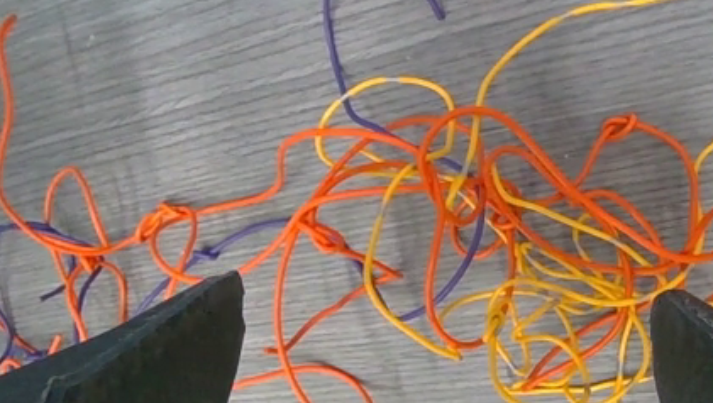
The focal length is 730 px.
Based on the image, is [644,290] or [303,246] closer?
[644,290]

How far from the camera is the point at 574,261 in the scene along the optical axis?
20.8cm

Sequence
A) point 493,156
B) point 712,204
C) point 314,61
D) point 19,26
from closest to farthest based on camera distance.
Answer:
1. point 712,204
2. point 493,156
3. point 314,61
4. point 19,26

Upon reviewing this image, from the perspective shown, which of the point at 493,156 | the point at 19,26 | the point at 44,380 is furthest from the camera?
the point at 19,26

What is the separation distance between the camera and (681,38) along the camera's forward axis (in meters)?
0.19

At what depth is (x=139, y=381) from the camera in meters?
0.11

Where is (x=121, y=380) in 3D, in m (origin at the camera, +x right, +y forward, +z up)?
(-0.031, 0.102, -0.024)

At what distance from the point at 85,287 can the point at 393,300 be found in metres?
0.12

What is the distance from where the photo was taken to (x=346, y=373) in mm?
247

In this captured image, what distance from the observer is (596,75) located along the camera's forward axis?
0.655 ft

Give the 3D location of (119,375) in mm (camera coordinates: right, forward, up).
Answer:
(-31, 101, -23)

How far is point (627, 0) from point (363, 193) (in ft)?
0.32

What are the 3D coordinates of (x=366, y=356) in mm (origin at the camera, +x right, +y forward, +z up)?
(4, 243, -51)

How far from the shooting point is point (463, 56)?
0.708 feet

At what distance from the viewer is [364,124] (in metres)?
0.23

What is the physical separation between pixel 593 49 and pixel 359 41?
0.07 metres

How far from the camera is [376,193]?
0.23 metres

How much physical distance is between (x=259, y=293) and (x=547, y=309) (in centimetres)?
10.0

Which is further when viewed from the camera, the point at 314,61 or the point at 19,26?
the point at 19,26

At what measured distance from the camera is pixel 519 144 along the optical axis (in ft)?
0.69

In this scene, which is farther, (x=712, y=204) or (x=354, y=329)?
(x=354, y=329)

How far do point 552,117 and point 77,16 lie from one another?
0.17 meters

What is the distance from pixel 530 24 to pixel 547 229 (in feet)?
0.20
